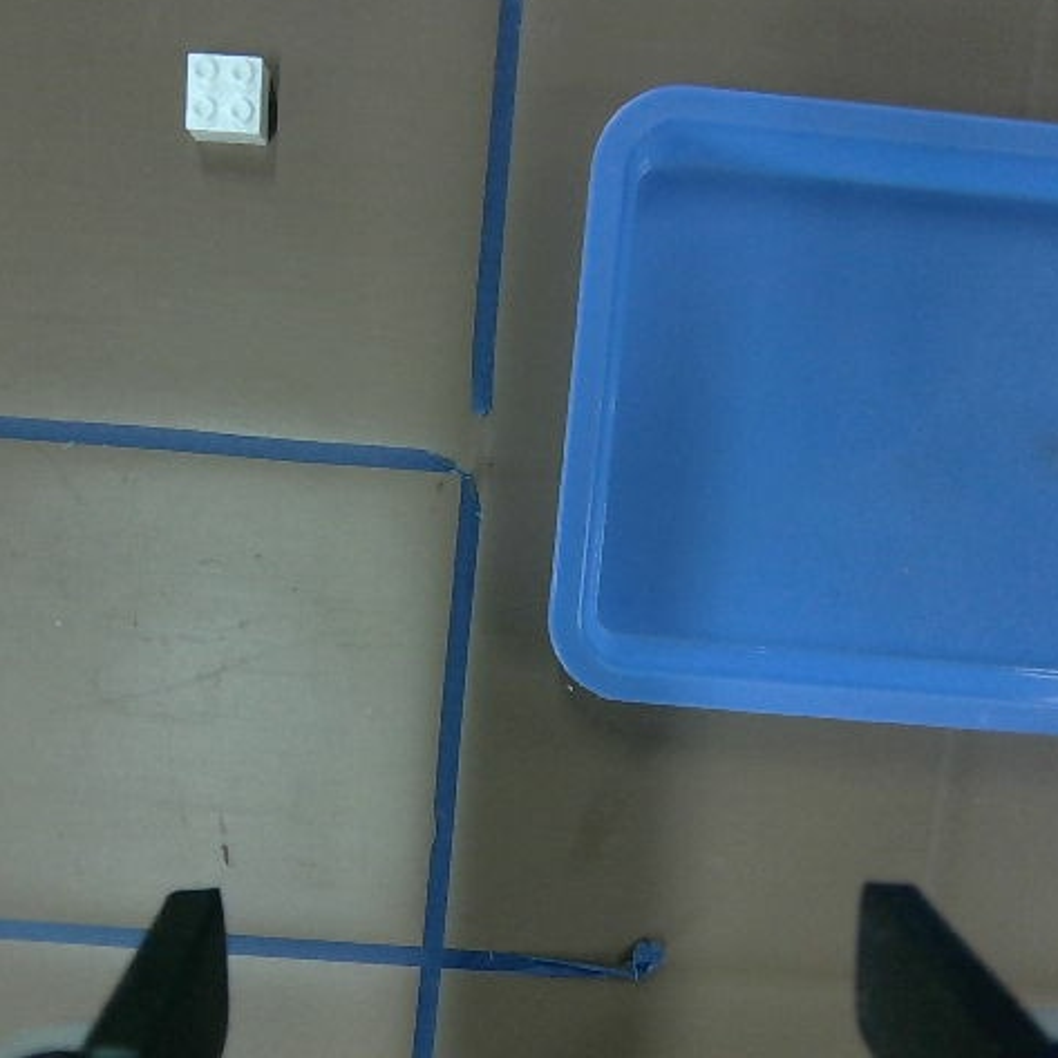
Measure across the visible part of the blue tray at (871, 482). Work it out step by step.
Real size ≈ 26.4 cm
Edge pixels: (859, 719), (907, 110)
Apparent size = √((907 - 859)² + (719 - 110)²) = 611 px
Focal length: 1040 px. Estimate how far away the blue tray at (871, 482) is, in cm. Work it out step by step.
Depth = focal length · real size / apparent size = 1040 · 26.4 / 611 = 44.9 cm
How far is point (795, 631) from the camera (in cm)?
48.8
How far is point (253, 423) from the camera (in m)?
0.475
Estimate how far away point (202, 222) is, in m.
0.467
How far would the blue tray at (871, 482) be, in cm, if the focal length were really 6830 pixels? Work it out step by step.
Depth = focal length · real size / apparent size = 6830 · 26.4 / 611 = 295.1 cm
